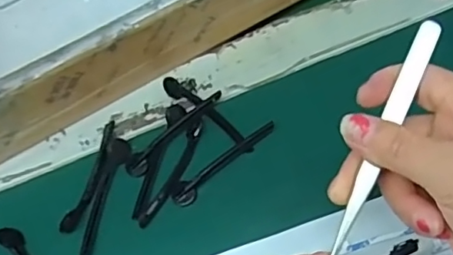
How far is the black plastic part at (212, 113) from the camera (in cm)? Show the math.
Endpoints: (163, 80), (253, 150)
Actual span ≈ 7.1 cm
Span in the image = √((253 - 163)² + (150 - 80)²) = 114 px
Focal length ≈ 570 px
Distance = focal length · actual span / span in the image = 570 · 7.1 / 114 = 35.5 cm
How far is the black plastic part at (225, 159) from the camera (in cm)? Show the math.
Endpoints: (176, 204), (270, 121)
Actual span ≈ 7.6 cm
Span in the image = √((270 - 176)² + (204 - 121)²) = 125 px
Distance = focal length · actual span / span in the image = 570 · 7.6 / 125 = 34.7 cm
